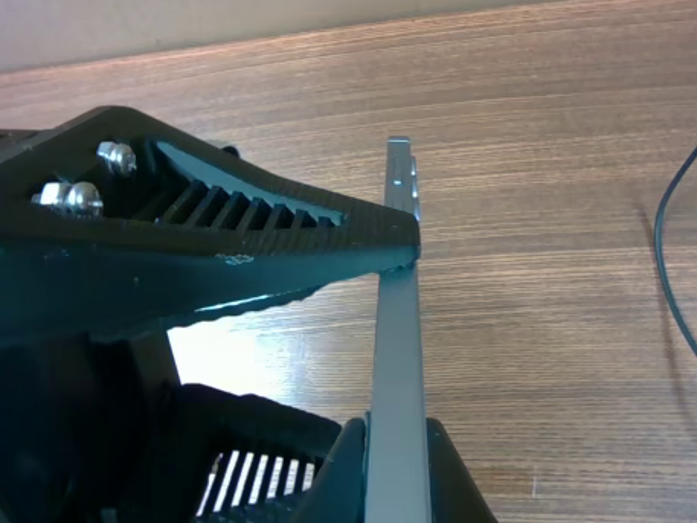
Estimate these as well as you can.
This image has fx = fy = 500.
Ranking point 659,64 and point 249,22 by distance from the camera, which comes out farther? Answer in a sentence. Point 249,22 is further.
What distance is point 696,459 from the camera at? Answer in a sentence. It's roughly 0.277m from the lens.
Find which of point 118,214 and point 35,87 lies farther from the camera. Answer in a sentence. It would be point 35,87.
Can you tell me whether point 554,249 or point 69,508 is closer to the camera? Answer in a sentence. It looks like point 69,508 is nearer.
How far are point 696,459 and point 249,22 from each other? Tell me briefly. Close to 0.504m.
